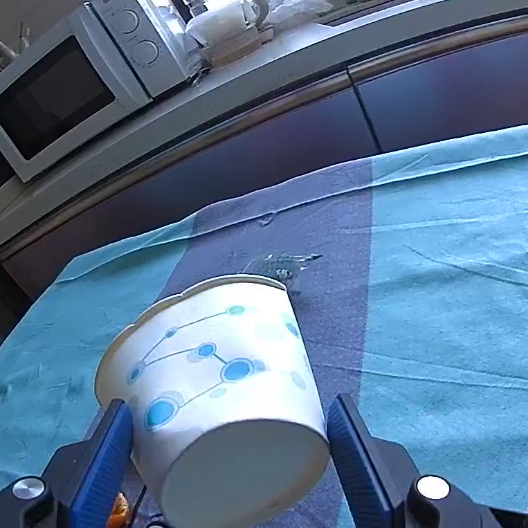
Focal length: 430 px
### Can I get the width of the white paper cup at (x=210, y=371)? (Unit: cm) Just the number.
5.4

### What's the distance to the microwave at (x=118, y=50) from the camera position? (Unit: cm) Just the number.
67.6

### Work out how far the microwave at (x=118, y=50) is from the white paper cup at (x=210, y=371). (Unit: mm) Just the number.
772

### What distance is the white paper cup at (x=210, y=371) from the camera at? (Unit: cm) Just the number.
11.7

